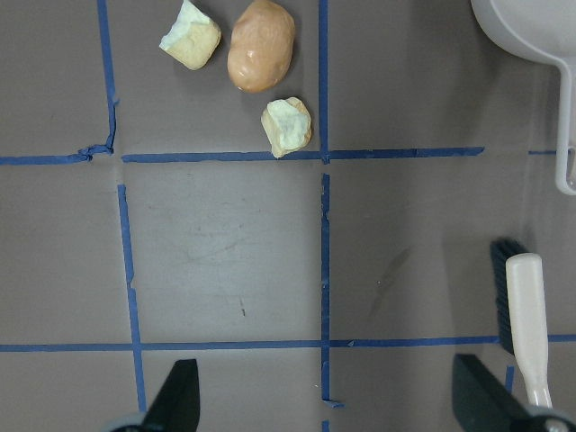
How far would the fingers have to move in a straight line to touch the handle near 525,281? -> About 38.5 cm from the handle near 525,281.
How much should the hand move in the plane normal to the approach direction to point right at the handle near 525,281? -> Go 24.3 cm right and 4.6 cm down.
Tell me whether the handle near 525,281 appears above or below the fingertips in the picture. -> The handle near 525,281 appears above the fingertips in the picture.
